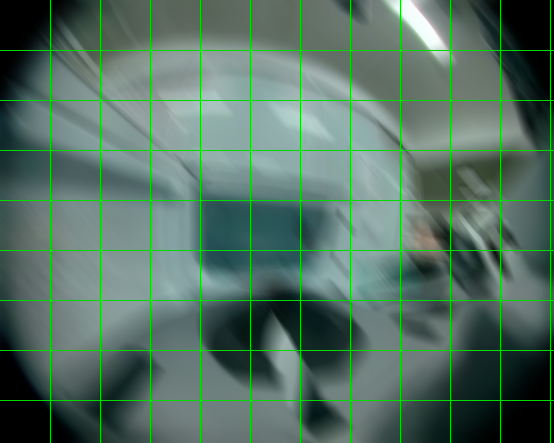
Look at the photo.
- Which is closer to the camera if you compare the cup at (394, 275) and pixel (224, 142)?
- The cup at (394, 275).
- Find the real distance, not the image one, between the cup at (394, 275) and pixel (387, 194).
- About 197.7 centimeters.
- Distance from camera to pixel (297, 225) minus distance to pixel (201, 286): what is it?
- About 25.2 centimeters.
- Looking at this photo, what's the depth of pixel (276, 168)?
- About 92.7 centimeters.
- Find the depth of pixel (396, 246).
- About 163.9 centimeters.
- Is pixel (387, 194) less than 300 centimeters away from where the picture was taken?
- Yes.
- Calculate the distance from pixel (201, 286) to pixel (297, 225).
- About 34.7 centimeters.
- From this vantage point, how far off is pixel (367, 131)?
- About 121.4 centimeters.
